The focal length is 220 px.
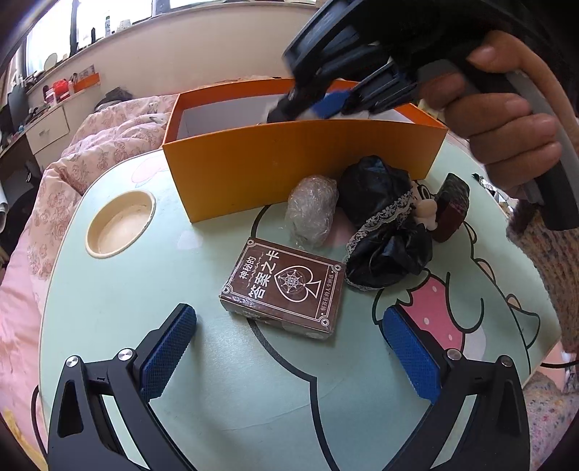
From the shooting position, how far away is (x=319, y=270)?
10.7 centimetres

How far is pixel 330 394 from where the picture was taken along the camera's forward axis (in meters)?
0.089

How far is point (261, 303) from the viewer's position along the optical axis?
97mm

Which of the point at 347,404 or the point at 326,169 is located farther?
the point at 326,169

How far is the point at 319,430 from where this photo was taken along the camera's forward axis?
0.076 m

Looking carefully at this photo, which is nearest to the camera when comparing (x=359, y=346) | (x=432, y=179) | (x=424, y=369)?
(x=424, y=369)

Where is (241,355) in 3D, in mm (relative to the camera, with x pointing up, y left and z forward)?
(-56, 24, 100)

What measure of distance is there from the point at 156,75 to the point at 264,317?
1.461 meters

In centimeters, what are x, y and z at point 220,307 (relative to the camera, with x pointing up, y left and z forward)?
(-3.6, 3.7, 11.6)

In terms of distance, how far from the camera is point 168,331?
0.080 meters

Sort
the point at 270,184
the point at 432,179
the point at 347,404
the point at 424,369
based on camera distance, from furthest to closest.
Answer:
the point at 432,179 → the point at 270,184 → the point at 347,404 → the point at 424,369

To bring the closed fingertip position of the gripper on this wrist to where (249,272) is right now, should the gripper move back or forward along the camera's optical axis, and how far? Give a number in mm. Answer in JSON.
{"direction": "back", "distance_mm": 25}

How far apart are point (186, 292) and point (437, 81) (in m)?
0.177

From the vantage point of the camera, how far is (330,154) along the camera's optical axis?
0.494 ft

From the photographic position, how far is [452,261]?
0.474 ft

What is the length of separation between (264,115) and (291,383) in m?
0.255

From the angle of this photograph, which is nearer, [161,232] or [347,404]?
[347,404]

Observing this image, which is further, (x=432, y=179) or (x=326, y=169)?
(x=432, y=179)

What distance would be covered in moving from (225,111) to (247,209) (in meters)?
0.134

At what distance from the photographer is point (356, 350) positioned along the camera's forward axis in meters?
0.104

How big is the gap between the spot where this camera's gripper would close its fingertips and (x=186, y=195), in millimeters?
96

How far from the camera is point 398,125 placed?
0.457ft

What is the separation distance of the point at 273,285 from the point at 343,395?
6.6cm

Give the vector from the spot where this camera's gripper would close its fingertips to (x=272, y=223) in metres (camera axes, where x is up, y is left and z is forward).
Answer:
(0.049, 0.011, 0.029)

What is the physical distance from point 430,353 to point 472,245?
0.159 metres

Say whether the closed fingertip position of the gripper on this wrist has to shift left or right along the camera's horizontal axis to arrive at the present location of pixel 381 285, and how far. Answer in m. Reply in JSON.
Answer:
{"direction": "right", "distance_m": 0.053}

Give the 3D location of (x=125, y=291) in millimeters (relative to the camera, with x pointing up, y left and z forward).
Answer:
(-32, 107, 115)
